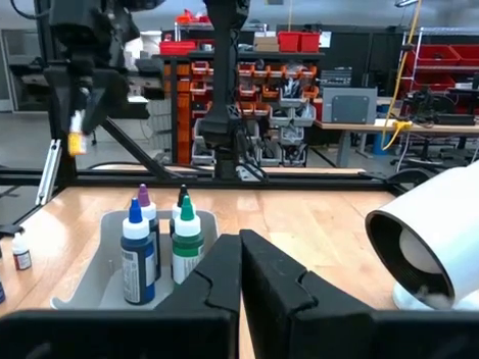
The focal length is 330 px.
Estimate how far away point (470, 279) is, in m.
0.277
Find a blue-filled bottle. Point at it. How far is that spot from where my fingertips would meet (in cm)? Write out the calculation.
Where the fingertips would meet: at (239, 241), depth ≈ 10.9 cm
Blue-filled bottle: at (138, 254), depth ≈ 34.2 cm
Ahead = object depth − fingertip depth = 34.2 − 10.9 = 23.3 cm
Right of the fingertips ≈ -8.1 cm
Down from the fingertips ≈ 5.3 cm
Distance = √(ahead² + right² + down²) = √(23.3² + (-8.1)² + 5.3²) = 25.2 cm
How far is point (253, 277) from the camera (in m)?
0.083
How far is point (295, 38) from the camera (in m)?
2.088
